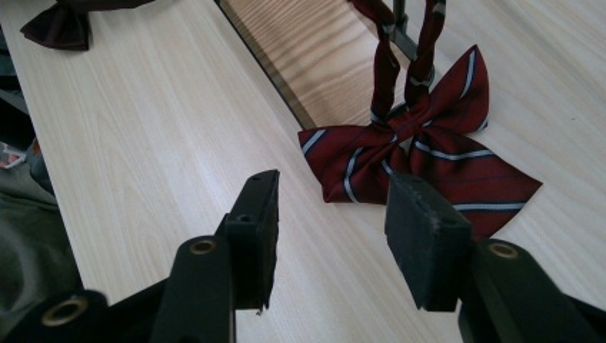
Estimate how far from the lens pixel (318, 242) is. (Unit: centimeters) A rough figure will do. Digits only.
23

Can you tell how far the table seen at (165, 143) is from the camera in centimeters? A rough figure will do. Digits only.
28

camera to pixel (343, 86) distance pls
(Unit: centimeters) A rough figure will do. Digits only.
24

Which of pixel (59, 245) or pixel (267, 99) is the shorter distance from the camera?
pixel (267, 99)

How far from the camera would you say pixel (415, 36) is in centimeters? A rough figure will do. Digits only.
25

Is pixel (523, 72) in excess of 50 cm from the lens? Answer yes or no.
No.

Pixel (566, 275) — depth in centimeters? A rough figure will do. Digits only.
20

